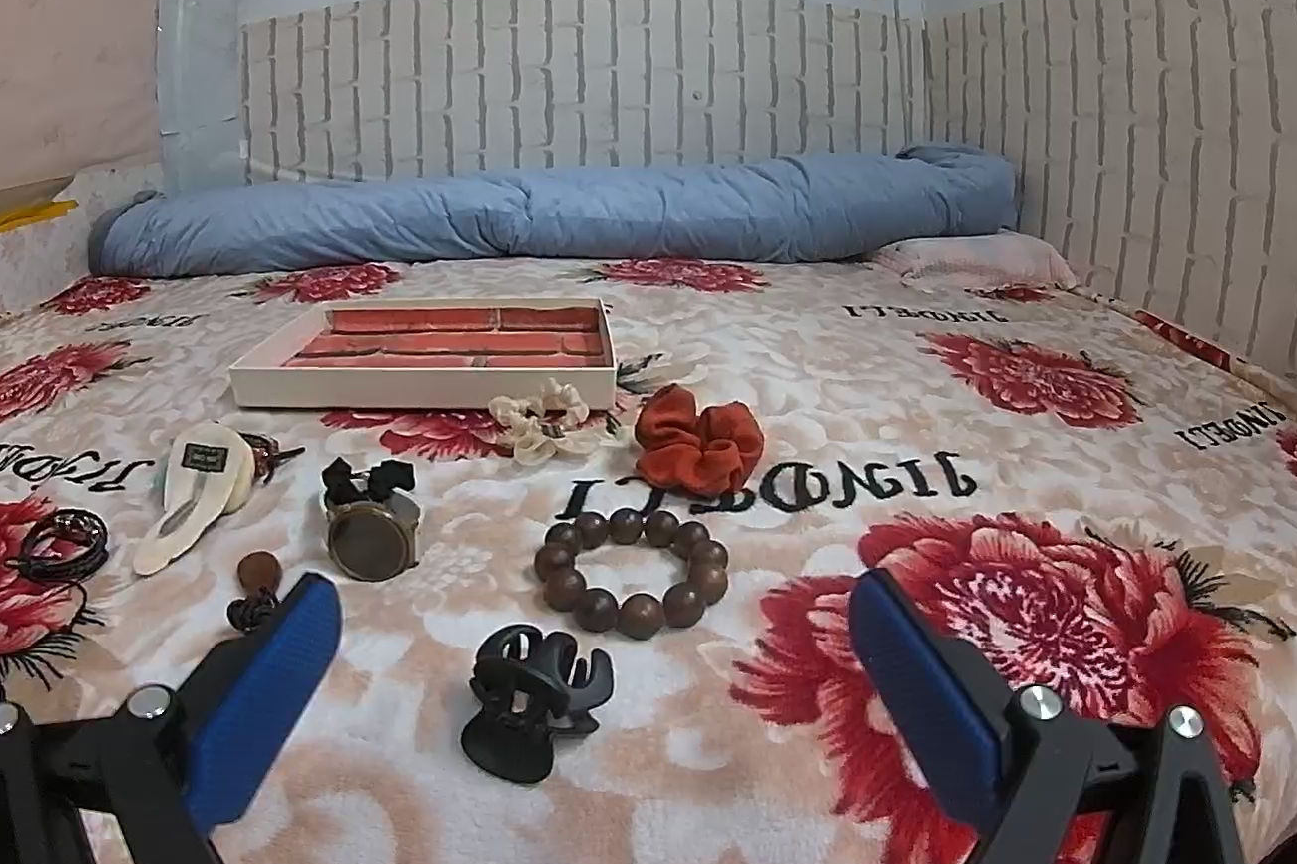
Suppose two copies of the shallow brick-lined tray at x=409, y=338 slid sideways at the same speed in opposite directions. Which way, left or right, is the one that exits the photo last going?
Right
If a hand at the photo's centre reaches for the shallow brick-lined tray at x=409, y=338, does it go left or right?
Left
